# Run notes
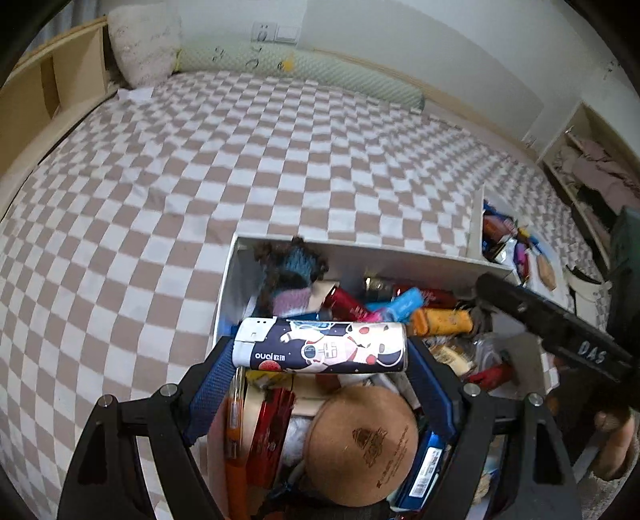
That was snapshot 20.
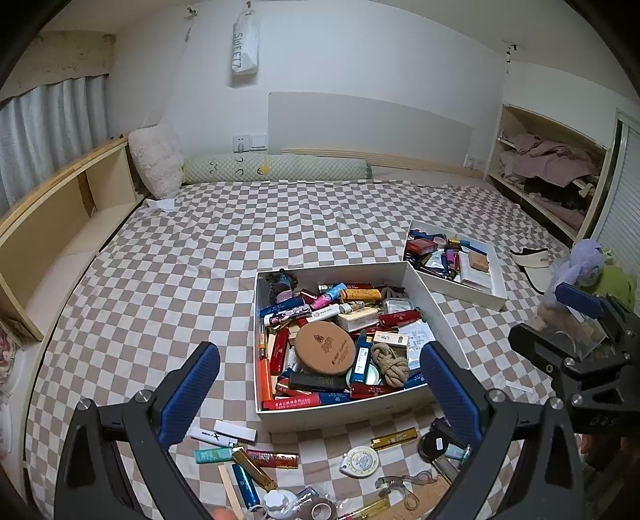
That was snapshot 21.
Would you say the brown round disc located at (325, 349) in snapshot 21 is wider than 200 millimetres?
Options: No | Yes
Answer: No
